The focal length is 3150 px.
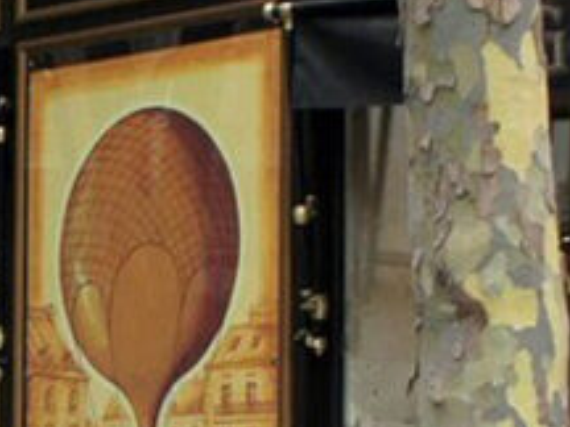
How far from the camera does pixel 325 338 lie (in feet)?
35.2

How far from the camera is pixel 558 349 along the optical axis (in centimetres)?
533

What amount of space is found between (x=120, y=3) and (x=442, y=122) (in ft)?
20.4

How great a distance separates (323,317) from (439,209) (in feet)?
17.7

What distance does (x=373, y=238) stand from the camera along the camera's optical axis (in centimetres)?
1083

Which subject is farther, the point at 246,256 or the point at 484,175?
the point at 246,256

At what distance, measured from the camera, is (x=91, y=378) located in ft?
37.6

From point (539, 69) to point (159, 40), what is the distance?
5.96 meters

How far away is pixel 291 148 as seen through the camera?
1082 centimetres

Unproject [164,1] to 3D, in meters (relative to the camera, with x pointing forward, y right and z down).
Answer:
(11.33, -0.43, -0.76)

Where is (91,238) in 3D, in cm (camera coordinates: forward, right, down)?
(1156, -71, 9)

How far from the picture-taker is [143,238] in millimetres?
11371

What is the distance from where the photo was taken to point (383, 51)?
411 inches

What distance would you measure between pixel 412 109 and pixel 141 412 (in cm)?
594

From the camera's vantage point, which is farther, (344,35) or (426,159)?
(344,35)

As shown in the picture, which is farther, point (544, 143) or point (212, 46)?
point (212, 46)

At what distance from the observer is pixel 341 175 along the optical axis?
428 inches

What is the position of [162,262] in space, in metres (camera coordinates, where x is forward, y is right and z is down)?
(11.27, -0.44, 0.17)

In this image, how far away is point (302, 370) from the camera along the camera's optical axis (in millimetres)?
10724

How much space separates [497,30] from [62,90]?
21.1 feet

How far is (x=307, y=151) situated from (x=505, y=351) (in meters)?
5.60
